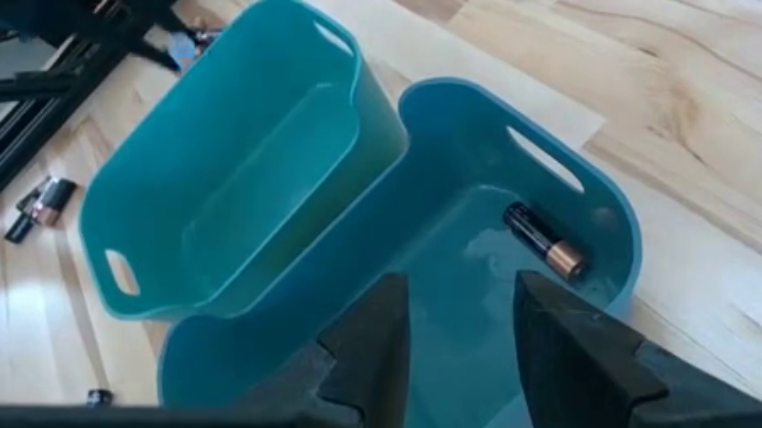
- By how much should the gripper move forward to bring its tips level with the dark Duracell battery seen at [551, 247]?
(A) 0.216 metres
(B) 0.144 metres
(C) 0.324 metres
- (B)
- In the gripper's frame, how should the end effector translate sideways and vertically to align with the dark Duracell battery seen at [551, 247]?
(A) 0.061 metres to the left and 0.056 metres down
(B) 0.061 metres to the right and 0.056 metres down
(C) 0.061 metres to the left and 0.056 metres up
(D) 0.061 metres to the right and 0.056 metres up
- (B)
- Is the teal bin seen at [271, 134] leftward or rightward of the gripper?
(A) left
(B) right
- (A)
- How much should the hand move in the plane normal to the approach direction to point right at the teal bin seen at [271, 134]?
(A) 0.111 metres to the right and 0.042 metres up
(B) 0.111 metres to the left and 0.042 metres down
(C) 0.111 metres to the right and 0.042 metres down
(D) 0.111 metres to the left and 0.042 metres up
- (B)
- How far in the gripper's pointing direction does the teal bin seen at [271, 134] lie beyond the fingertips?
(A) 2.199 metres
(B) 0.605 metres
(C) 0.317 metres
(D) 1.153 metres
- (C)
